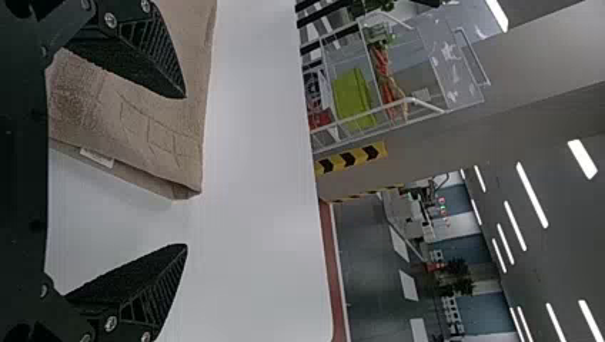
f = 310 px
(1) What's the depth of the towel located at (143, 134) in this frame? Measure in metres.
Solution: 0.30m
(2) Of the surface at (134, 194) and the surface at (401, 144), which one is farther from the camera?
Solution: the surface at (401, 144)
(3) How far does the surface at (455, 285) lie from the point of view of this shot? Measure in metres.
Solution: 11.57m
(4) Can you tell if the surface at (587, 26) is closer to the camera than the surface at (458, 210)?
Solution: yep
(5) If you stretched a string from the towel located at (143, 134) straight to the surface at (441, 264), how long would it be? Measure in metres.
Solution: 12.95m
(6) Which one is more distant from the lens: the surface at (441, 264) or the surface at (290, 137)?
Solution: the surface at (441, 264)
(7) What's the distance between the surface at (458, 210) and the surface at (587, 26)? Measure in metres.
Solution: 10.07m
